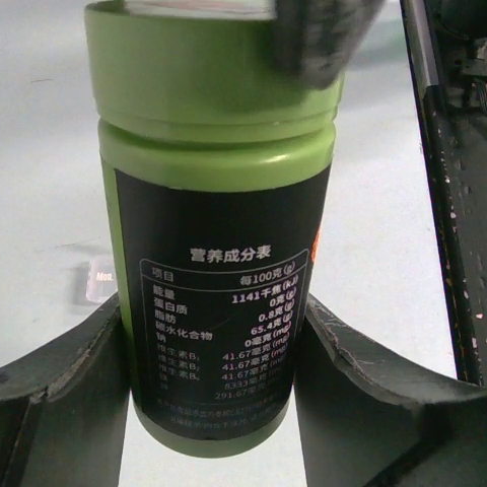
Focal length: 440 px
Operator: how wide is the black label near (220, 248), more than 1 inch?
Robot: yes
Operator: Need depth of the green bottle near (217, 132) from the camera. Tell me briefly.
Robot: Around 2.7 inches.
Operator: the depth at the black label near (220, 248)? Tell me briefly.
Robot: 3.2 inches, roughly.
